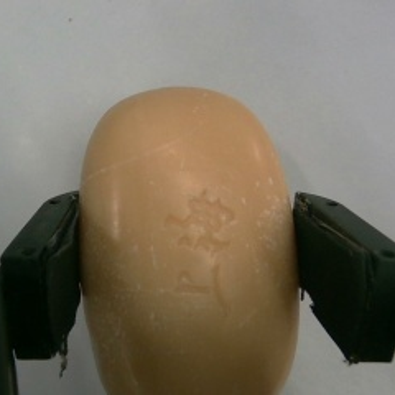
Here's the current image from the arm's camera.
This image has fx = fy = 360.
> Of point (231, 55) and point (129, 239), which lies nearer to the camera?
Options: point (231, 55) | point (129, 239)
point (129, 239)
> Which of these two is further from the camera: point (116, 168), point (99, 64)?
Options: point (116, 168) | point (99, 64)
point (99, 64)
> At what distance from the camera does the peach-coloured soap bar near (190, 247) appear?
Options: 7.7 cm | 26.7 cm | 11.7 cm | 17.7 cm
7.7 cm
> In three-dimensional space, how far apart are point (203, 106) and the peach-coloured soap bar near (190, 247)?
Options: 3.7 cm | 1.9 cm
3.7 cm
